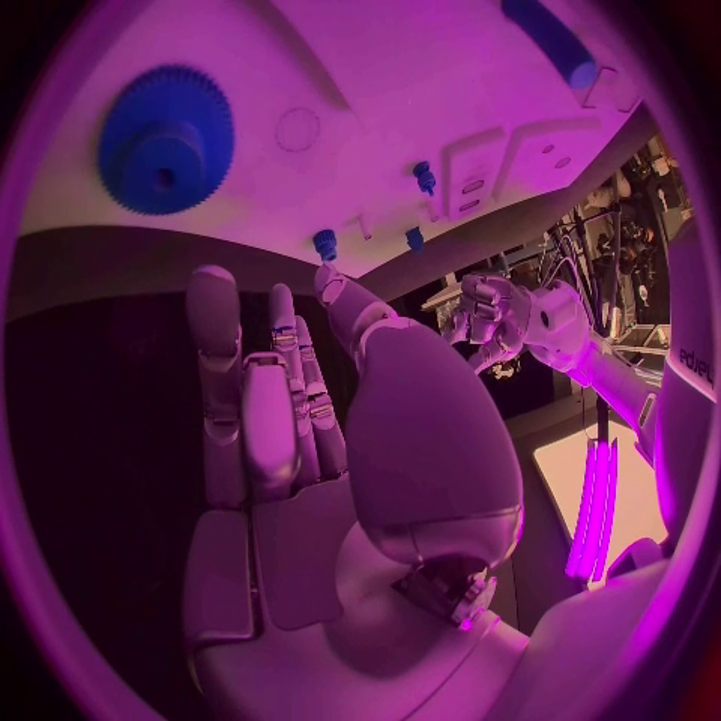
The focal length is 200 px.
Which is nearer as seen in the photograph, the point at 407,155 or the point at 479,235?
the point at 407,155

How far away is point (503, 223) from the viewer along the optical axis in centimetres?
27.8

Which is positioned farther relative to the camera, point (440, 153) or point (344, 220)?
point (344, 220)

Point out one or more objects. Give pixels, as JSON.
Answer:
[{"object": "blue gear", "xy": [167, 143]}]

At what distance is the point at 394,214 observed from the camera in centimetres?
18.7

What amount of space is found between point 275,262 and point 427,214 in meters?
0.180

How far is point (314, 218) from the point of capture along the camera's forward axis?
15.5 centimetres

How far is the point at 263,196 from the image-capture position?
0.359 feet

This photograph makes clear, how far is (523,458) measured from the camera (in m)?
1.810

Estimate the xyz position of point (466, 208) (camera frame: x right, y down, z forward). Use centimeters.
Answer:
(13.0, -14.2, 19.0)

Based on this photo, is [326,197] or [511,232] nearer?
[326,197]

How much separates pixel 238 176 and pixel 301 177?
0.132ft

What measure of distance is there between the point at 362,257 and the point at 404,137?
173mm

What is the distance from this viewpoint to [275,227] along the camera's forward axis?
146 millimetres

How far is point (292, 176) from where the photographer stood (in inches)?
4.10

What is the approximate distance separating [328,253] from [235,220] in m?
0.088

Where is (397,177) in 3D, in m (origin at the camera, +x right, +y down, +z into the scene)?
(0.034, -0.117, 0.136)

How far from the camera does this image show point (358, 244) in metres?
0.229
